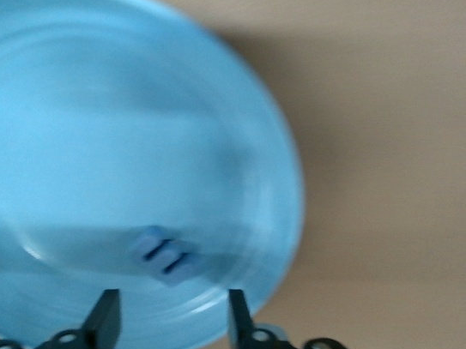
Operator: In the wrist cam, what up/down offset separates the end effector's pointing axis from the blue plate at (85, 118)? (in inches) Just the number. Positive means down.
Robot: -4
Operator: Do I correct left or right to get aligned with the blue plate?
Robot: left
